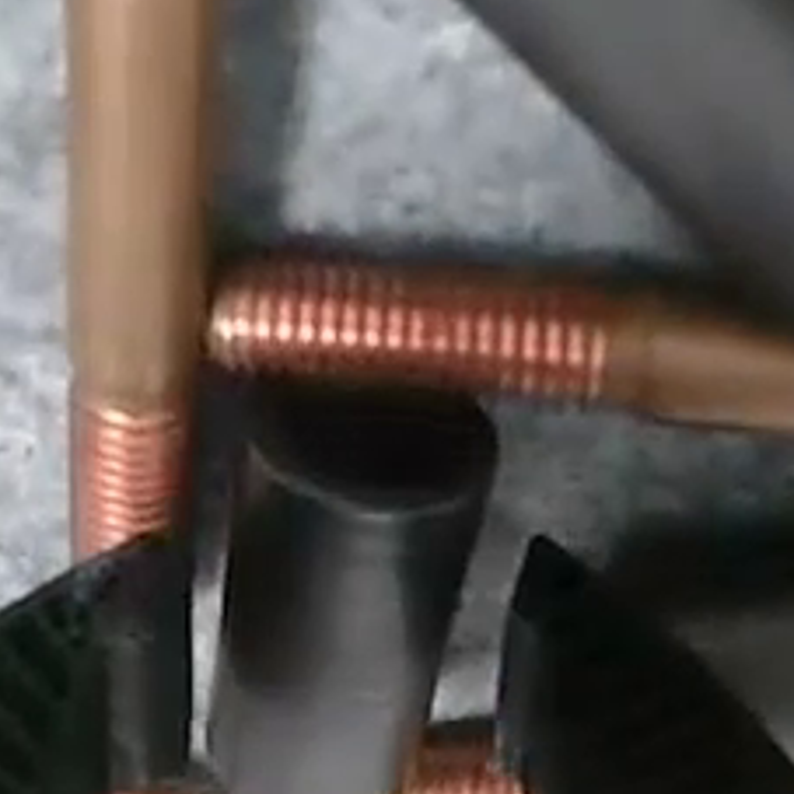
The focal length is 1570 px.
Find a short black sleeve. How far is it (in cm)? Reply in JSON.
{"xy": [351, 603], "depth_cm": 10.7}
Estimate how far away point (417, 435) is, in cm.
10.9
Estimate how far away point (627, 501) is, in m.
0.123
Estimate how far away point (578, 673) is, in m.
0.105
